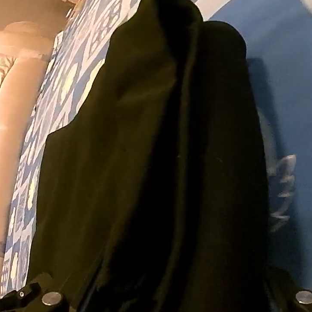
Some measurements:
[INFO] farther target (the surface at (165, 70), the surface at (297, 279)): the surface at (165, 70)
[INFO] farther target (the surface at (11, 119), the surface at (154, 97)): the surface at (11, 119)
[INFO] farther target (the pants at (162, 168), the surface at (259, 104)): the surface at (259, 104)
